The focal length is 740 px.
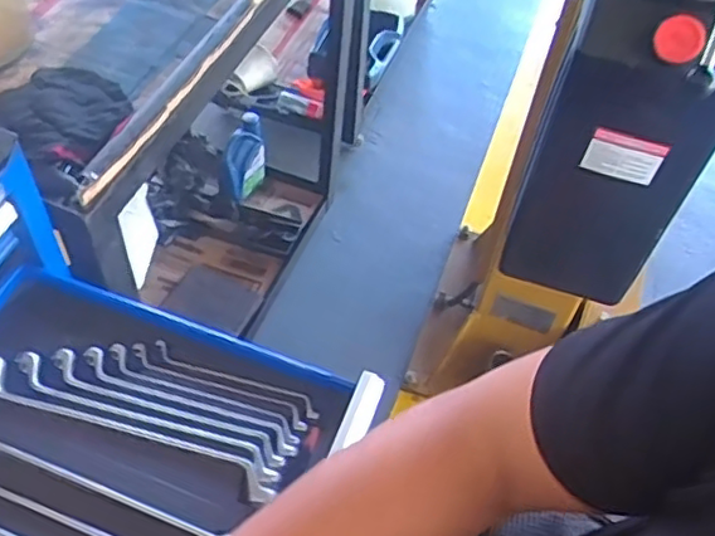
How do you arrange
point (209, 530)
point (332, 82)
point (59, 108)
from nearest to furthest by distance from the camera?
1. point (209, 530)
2. point (59, 108)
3. point (332, 82)

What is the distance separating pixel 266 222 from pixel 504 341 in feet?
1.97

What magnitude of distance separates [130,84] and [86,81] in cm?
5.4

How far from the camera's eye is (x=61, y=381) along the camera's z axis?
2.311ft

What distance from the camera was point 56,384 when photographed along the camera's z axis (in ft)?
2.30

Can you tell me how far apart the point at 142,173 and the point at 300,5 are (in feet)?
5.47

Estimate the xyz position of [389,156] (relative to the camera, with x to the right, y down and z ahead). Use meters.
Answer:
(0.086, -0.300, 1.986)

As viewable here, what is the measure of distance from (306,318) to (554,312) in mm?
619

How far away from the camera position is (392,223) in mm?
1885

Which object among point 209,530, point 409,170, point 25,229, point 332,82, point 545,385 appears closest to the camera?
point 545,385

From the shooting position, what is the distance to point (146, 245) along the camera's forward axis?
1.59 metres

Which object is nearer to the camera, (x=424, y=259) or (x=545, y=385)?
(x=545, y=385)

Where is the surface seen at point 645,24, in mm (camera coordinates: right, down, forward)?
(269, -228, 698)

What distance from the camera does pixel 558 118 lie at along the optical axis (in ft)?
2.59

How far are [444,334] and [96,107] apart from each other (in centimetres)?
95.8

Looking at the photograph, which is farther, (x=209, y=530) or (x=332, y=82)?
(x=332, y=82)

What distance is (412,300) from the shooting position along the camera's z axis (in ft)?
6.02

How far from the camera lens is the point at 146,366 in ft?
2.39

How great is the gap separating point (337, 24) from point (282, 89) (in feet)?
1.17

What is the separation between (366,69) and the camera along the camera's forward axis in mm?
1933

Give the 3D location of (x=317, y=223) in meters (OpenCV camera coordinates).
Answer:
(-0.098, -0.110, 1.817)

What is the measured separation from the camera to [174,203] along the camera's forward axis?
1.70 meters

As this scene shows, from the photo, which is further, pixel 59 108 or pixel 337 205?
pixel 337 205
